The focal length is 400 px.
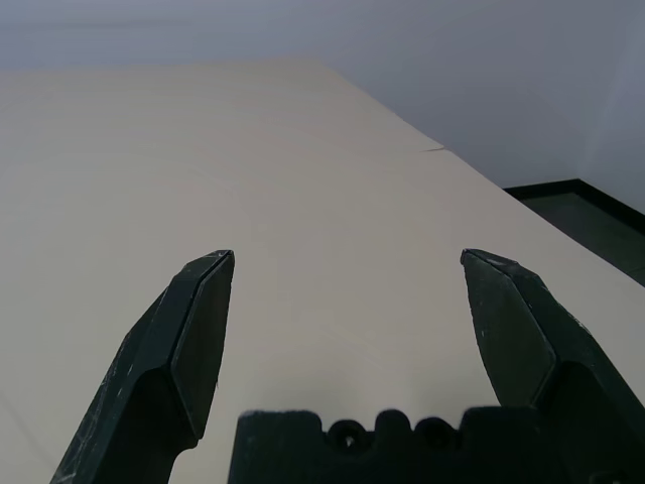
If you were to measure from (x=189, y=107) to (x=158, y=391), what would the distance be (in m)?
0.618

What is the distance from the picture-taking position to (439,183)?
408 millimetres

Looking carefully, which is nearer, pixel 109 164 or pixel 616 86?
pixel 109 164

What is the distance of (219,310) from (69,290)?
21.2cm

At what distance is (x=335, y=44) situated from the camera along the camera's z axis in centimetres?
95.2

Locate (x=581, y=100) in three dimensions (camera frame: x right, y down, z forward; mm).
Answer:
(921, -489, 1358)

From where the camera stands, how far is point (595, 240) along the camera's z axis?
5.185 ft

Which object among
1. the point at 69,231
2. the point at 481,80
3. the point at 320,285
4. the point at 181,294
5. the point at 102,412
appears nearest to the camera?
the point at 102,412

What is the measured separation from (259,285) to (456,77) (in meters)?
1.102

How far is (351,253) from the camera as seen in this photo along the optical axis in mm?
303

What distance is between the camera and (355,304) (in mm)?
257

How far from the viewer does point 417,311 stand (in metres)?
0.252

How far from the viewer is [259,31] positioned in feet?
2.819

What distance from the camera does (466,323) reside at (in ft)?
0.799

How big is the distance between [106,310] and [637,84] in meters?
1.790

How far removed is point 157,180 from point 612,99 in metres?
1.673

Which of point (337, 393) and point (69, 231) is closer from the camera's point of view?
point (337, 393)

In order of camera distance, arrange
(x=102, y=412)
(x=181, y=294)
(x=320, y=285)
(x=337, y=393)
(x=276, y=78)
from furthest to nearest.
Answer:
(x=276, y=78), (x=320, y=285), (x=337, y=393), (x=181, y=294), (x=102, y=412)

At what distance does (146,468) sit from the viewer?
0.237 feet

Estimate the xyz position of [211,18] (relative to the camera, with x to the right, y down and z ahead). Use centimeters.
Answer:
(-21.4, -45.8, 80.9)

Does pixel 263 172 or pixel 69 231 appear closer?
pixel 69 231

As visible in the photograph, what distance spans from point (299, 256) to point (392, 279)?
7.1 centimetres

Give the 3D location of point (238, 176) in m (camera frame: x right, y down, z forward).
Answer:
(-0.081, -0.067, 0.415)
